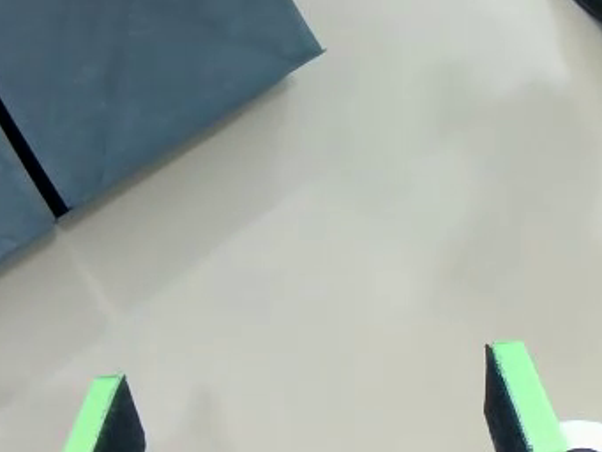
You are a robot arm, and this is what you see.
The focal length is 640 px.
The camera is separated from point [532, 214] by 54.2 centimetres.
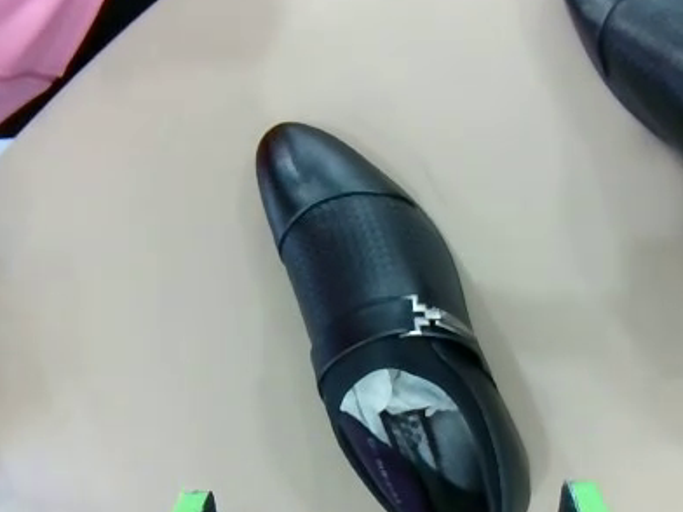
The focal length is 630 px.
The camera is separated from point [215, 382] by 43.0 centimetres.
